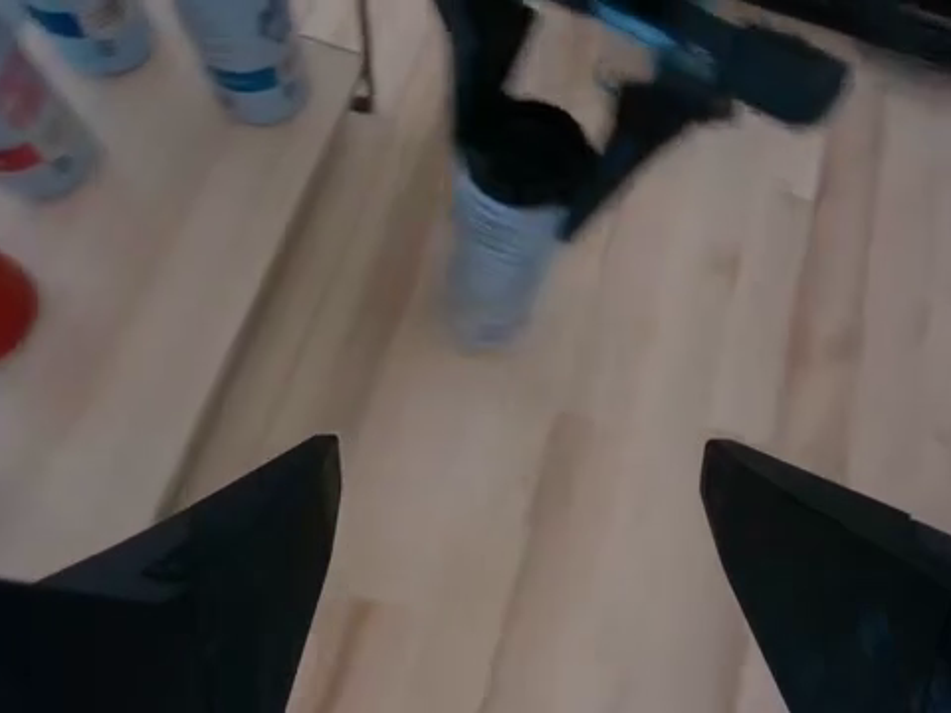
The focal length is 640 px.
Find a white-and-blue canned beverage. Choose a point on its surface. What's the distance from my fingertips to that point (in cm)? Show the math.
Where the fingertips would meet: at (539, 475), depth ≈ 11.0 cm
White-and-blue canned beverage: at (240, 30), depth ≈ 31.1 cm
Forward = object depth - fingertip depth = 31.1 - 11.0 = 20.1 cm
Right of the fingertips ≈ -12.7 cm
Down from the fingertips ≈ -18.2 cm
Distance = sqrt(forward^2 + right^2 + down^2) = sqrt(20.1^2 + (-12.7)^2 + (-18.2)^2) = 29.9 cm
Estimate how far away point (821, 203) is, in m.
0.461
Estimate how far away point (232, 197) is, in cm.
36.6
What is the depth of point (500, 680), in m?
0.347
